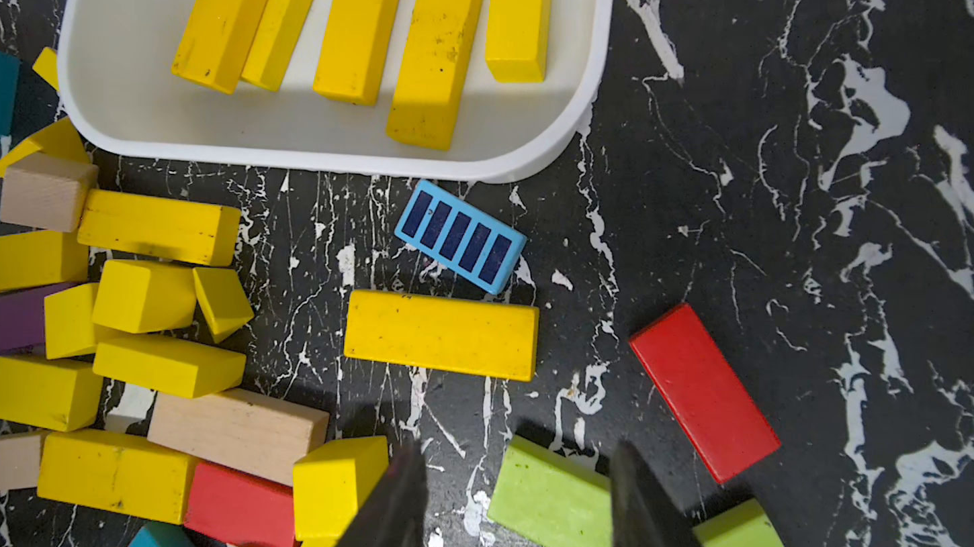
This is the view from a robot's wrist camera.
Quick check: fingertips to the red block at (704, 392), along the approach axis, how far? No need to be exact.
71mm.
To aim at the green block at (549, 496), where should the TCP go, across and up or down? No need to be exact.
12mm right, 97mm down.
How far is the white bin at (124, 9) from my fingertips? No need to be exact.
274mm.
how much left or right till im lined up with the red block at (704, 392)
No need to be exact.
74mm right.
how much further does the gripper need to advance to be level with the green block at (549, 496)
No need to be exact.
56mm.
